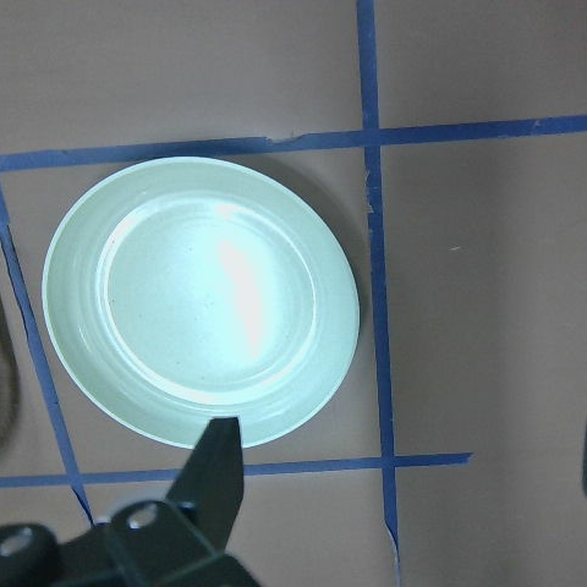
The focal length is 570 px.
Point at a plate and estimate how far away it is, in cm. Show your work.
Pixel: (202, 296)
Endpoints: (43, 302), (357, 302)
Apparent size = 357 - 43 = 314 px
Physical size ≈ 19.5 cm
Depth = focal length * physical size / apparent size = 570 * 19.5 / 314 = 35.4 cm
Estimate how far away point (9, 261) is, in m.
0.37
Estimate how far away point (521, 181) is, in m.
0.35
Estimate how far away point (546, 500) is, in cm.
44.2
